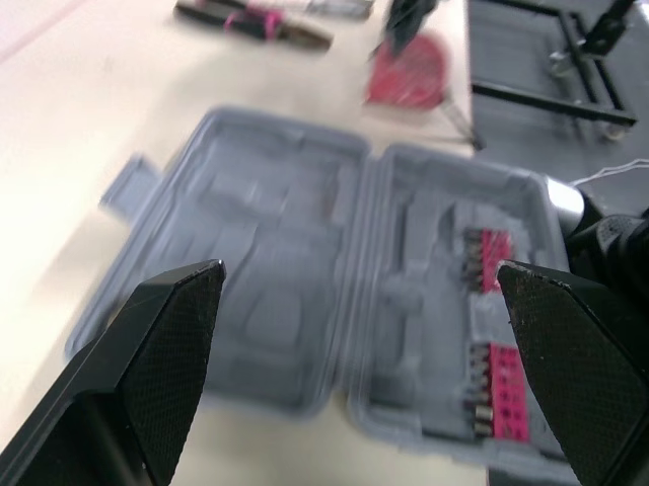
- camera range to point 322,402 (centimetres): 18
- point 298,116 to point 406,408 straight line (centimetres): 24
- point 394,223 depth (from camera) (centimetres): 25
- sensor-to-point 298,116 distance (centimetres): 33
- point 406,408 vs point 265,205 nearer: point 406,408
